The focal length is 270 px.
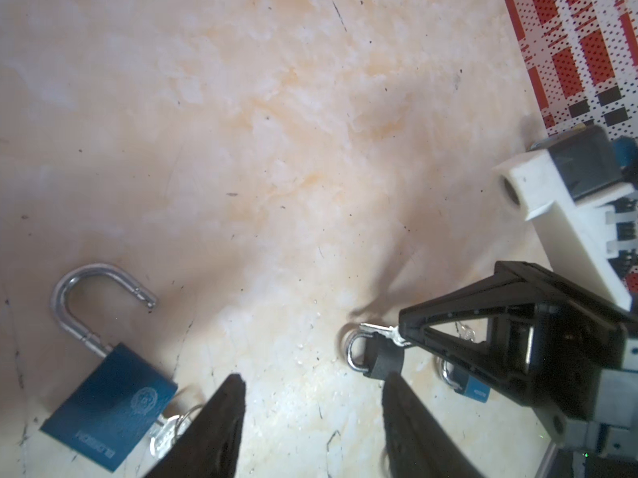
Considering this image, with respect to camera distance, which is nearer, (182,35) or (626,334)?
(626,334)

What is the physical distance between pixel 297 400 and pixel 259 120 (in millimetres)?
173

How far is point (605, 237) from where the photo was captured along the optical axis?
0.15 metres

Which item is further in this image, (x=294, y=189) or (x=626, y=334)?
(x=294, y=189)

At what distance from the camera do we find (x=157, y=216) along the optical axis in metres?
0.14

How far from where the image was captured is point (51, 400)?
11.7 centimetres

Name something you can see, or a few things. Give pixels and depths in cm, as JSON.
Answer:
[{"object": "black lock", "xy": [379, 357], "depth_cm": 19.3}, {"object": "key", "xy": [377, 330], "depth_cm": 20.1}]

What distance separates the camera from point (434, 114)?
0.919ft

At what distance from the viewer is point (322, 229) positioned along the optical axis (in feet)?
0.64

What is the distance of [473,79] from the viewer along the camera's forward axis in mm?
328

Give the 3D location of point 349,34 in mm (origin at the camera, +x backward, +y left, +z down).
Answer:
(-233, -26, -166)

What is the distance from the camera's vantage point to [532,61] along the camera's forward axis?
45.3 cm

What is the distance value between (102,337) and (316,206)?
0.14 meters

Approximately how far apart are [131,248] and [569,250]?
0.23 m

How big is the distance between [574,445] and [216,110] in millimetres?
256

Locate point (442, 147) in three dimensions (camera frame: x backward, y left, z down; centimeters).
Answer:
(-28.0, -12.7, -8.9)

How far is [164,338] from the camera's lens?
0.14 m

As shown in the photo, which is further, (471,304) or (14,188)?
(471,304)
